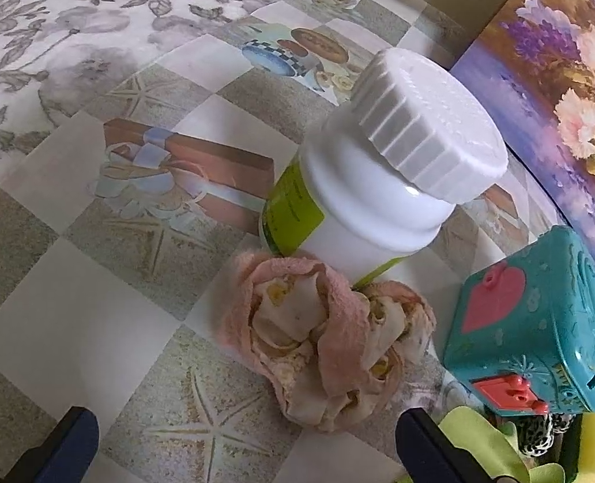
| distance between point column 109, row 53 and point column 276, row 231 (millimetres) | 177 |
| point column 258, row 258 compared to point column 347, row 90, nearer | point column 258, row 258 |
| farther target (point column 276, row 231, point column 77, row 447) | point column 276, row 231 |
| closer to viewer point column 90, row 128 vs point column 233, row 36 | point column 90, row 128 |
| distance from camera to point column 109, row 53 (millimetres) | 189 |
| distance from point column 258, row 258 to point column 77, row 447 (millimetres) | 91 |
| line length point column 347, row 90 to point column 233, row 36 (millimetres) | 97 |
